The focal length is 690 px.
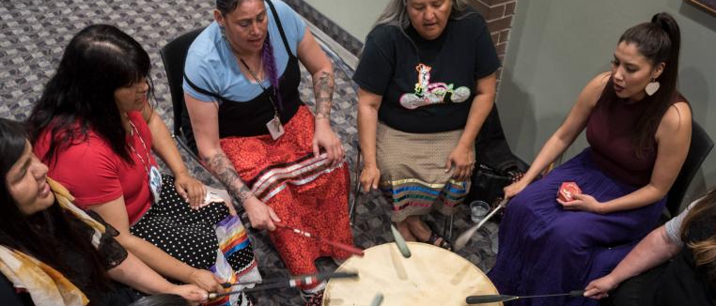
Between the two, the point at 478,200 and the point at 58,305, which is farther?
the point at 478,200

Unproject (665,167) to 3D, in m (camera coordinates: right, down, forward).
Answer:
(1.12, 0.05, 2.49)

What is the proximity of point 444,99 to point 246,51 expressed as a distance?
2.78ft

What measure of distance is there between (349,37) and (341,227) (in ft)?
6.53

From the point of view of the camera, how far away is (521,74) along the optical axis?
354cm

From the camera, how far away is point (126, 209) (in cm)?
238

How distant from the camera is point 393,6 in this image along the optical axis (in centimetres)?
283

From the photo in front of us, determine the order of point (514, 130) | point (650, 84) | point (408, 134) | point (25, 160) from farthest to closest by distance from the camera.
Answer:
point (514, 130) > point (408, 134) > point (650, 84) > point (25, 160)

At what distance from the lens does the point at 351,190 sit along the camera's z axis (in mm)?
3569

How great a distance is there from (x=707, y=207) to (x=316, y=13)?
3.30m

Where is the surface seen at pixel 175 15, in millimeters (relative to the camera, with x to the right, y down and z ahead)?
(-1305, -983, 5030)

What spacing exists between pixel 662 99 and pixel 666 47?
0.65 ft

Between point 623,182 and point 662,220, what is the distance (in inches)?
10.4

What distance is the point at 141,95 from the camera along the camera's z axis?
7.49ft

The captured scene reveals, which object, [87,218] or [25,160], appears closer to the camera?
[25,160]

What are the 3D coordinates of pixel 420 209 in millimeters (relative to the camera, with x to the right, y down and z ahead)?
(282, 257, 3105)

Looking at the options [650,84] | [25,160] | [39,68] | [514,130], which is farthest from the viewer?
[39,68]

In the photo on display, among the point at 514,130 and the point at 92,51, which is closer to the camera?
the point at 92,51

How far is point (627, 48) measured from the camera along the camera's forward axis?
93.1 inches

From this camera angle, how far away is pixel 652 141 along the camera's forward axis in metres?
2.50

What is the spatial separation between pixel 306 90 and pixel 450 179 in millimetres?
1544

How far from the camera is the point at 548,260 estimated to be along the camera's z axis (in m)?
2.63

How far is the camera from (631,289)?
2445 millimetres
